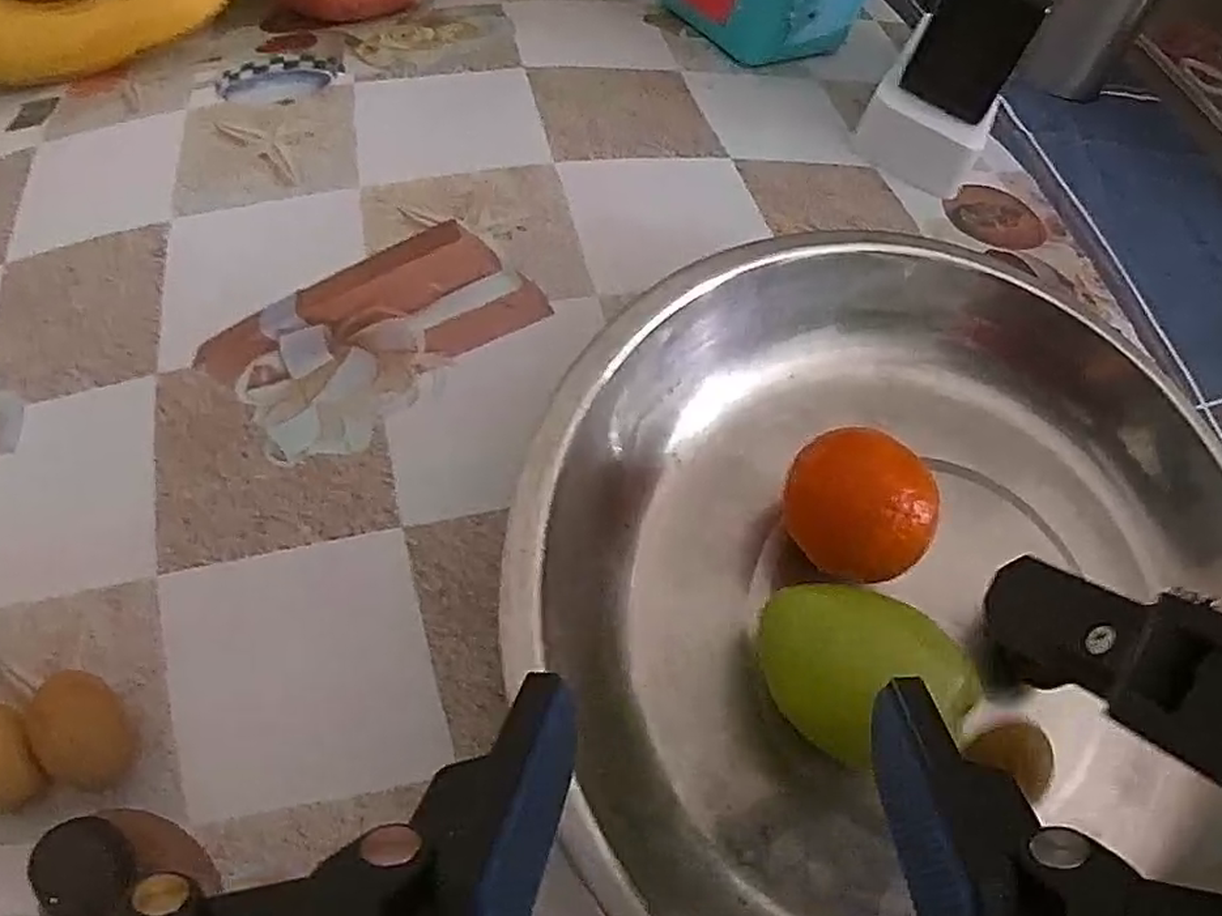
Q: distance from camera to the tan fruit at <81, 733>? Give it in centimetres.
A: approximately 12.6 centimetres
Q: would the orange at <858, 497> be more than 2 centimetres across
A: yes
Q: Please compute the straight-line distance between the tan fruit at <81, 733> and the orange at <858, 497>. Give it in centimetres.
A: approximately 18.8 centimetres
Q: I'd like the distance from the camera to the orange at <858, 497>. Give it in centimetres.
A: approximately 18.9 centimetres
